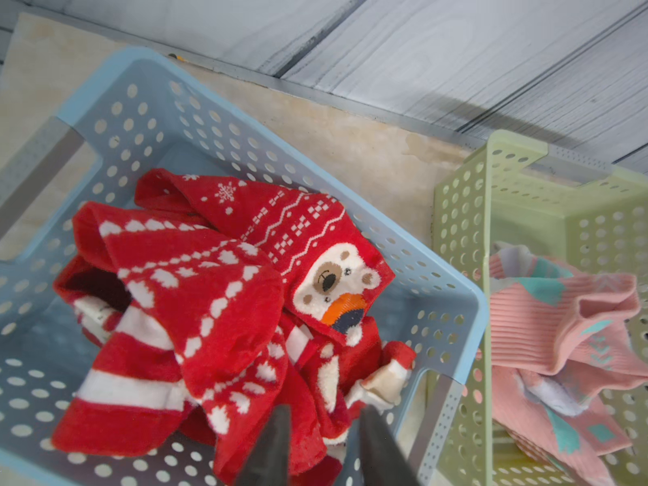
Camera distance of the point at x=513, y=236? Reply in plain English.
It's about 32.3 centimetres away.

Distance of the point at x=344, y=164 from the lens? Reply in plain English.
I'd say 28.1 centimetres.

What is the distance between the camera and the point at x=76, y=270? Reply in plain English.
About 13.9 centimetres.

From this vantage point, how far off is the point at x=367, y=185? Reply in plain English.
28.5 centimetres or so.

how far is it the point at x=513, y=236 to the point at x=76, y=270
Reply in plain English.
Best guess: 39.7 centimetres.

Which lies at a shorter distance from the camera: the point at x=224, y=24 or the point at x=211, y=117? Reply in plain English.
Going with the point at x=211, y=117.

